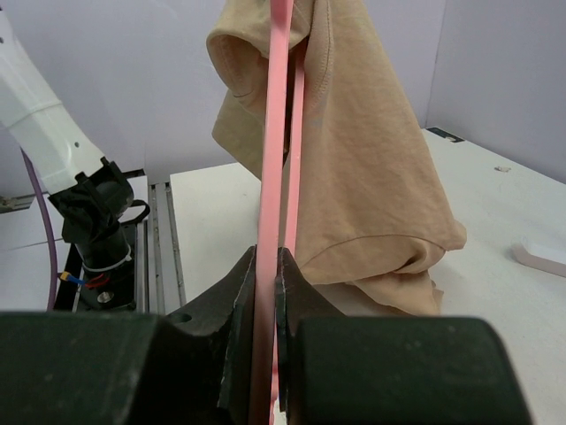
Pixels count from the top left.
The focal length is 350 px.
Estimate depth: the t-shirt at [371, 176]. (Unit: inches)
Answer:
The depth is 12.6in.
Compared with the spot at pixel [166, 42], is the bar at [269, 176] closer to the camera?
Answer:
Yes
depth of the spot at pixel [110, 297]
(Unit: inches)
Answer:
Around 17.6in.
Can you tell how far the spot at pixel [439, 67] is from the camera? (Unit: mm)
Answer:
863mm, roughly.
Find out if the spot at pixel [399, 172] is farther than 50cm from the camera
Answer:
No
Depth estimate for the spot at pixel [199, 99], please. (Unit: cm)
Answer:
I'd estimate 73.3cm.
